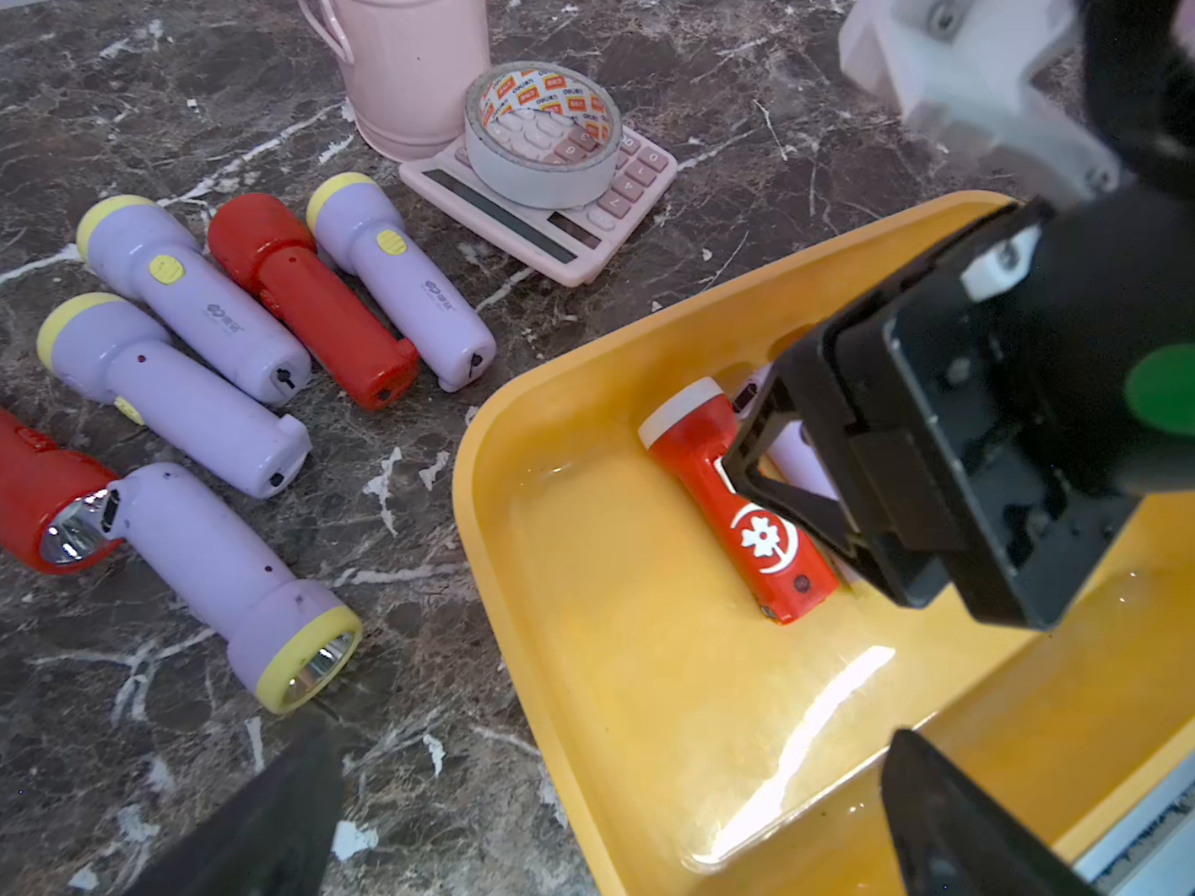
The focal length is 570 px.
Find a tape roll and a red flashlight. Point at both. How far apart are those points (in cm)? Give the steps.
Tape roll: pixel (534, 105), depth ≈ 36.6 cm
Red flashlight: pixel (264, 245), depth ≈ 29.2 cm
Offset in the image plane ≈ 16.8 cm
Depth offset = 36.6 − 29.2 = 7.4 cm
Distance = √(offset in the image plane² + depth offset²) = √(16.8² + 7.4²) = 18.4 cm
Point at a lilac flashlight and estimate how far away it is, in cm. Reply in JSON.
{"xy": [106, 351], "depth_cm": 26.2}
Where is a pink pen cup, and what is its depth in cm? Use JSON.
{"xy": [399, 18], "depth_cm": 28.4}
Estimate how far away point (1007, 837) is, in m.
0.069
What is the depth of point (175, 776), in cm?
24.4
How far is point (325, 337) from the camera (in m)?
0.287
